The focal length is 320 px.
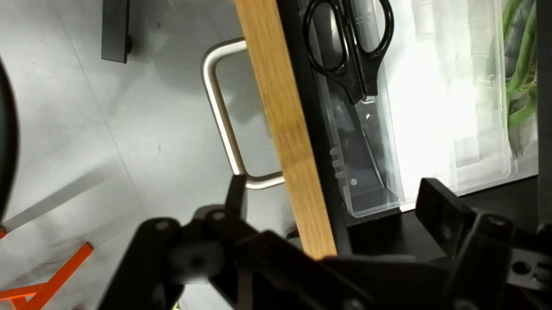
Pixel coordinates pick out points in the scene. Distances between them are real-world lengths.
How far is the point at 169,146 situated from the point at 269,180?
82.3 centimetres

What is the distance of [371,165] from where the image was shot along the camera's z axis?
24.9cm

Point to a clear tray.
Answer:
(375, 202)

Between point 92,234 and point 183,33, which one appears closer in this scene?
point 183,33

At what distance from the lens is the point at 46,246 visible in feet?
3.47

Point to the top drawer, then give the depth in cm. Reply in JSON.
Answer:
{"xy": [288, 129], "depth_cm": 17.2}

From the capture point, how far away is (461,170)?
0.843 feet

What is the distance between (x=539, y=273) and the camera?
0.11 m

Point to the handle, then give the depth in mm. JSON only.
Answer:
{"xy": [221, 113], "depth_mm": 220}

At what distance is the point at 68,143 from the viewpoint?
970 mm

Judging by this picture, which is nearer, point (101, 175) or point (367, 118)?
point (367, 118)

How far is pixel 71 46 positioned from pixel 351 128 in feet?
3.14

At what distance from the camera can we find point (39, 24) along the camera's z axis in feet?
2.87

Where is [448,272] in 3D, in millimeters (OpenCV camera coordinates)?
(49, 34, 91)

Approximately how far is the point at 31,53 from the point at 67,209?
19.02 inches

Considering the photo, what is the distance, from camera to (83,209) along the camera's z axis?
1.03 meters

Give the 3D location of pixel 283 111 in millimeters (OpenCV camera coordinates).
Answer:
(4, -23, 170)

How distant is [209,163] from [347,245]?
0.86 metres

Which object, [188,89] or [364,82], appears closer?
[364,82]

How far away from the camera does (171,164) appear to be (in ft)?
3.31
